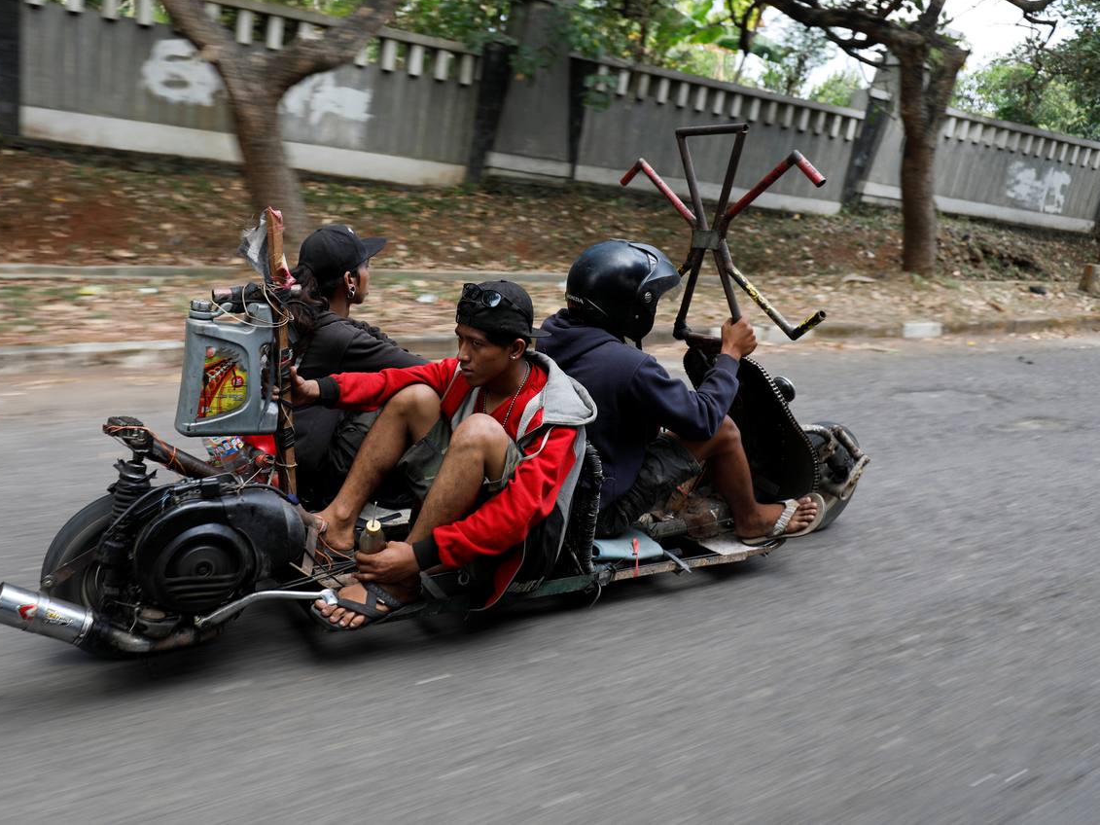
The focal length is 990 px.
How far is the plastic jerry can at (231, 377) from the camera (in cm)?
268.6
